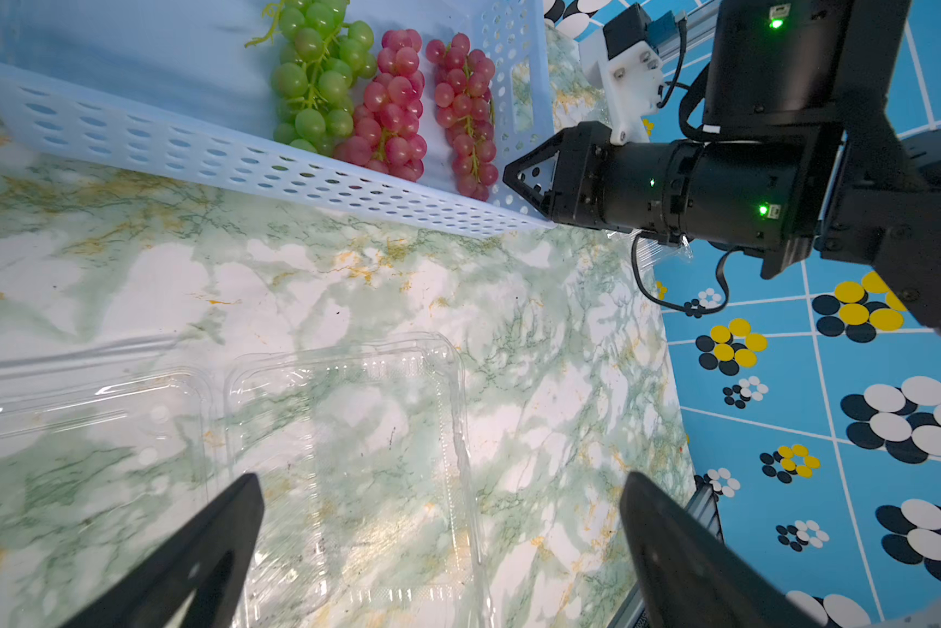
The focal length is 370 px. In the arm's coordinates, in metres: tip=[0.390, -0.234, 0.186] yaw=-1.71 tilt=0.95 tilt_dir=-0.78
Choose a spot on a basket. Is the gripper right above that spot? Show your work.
Basket: pixel (117, 75)
Going straight down, the gripper lands at: (253, 429)
Error right in the picture ≈ -0.092 m
Error up in the picture ≈ 0.178 m
Picture right, in the arm's axes = (cos(yaw), sin(yaw)) = (cos(-1.71), sin(-1.71)) = (-0.139, -0.990)
Picture up, in the arm's axes = (-sin(yaw), cos(yaw)) = (0.990, -0.139)
Move = error right * picture right + error up * picture up = -0.092 * (-0.139, -0.990) + 0.178 * (0.990, -0.139) = (0.189, 0.066) m
Target = tip + move = (0.390, -0.234) + (0.189, 0.066) = (0.579, -0.168) m
Distance to move = sqrt(0.189^2 + 0.066^2) = 0.200 m
Lined up (within 0.02 m)? 0.200 >= 0.02, so no
